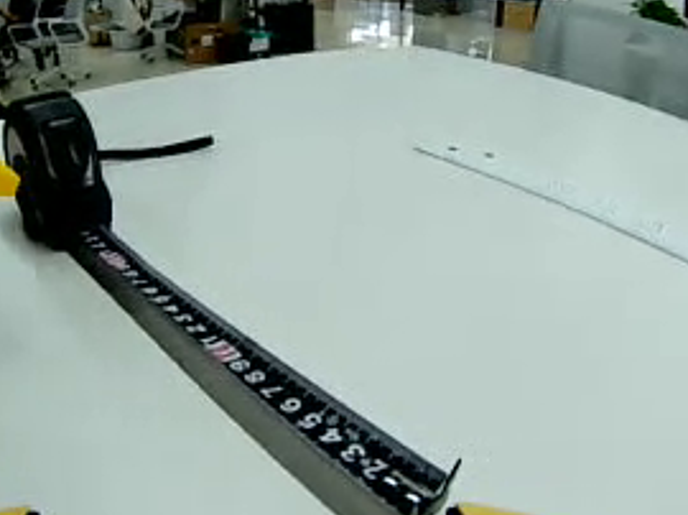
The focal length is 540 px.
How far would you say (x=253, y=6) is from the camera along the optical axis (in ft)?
15.079

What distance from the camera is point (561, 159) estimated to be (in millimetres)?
491

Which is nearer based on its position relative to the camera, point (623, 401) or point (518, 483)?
point (518, 483)

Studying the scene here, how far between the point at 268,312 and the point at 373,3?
5.902 m

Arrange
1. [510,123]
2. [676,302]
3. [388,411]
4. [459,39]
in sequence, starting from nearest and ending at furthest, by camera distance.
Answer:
[388,411]
[676,302]
[510,123]
[459,39]

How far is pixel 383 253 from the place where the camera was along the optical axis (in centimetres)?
30.8

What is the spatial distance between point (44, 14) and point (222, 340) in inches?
206.83

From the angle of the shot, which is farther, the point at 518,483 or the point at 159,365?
the point at 159,365

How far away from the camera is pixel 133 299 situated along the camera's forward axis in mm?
234

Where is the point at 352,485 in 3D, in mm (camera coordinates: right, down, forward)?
(5, 70, 157)

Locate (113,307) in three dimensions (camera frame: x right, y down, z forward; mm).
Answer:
(-111, 24, 243)

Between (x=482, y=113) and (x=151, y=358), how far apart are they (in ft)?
1.688

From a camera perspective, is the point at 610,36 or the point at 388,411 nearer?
the point at 388,411

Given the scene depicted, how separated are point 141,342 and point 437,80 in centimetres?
66.0

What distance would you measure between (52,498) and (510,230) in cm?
30.4

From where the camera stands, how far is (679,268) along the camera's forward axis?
324mm

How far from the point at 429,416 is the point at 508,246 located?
161mm

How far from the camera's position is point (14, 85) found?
153.24 inches

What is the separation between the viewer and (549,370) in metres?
0.230

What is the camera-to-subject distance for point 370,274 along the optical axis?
0.289m

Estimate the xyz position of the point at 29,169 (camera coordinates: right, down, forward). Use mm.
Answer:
(-176, -51, 266)

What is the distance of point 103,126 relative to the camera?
1.630 ft

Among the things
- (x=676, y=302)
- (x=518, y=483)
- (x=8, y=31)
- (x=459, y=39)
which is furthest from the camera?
(x=459, y=39)
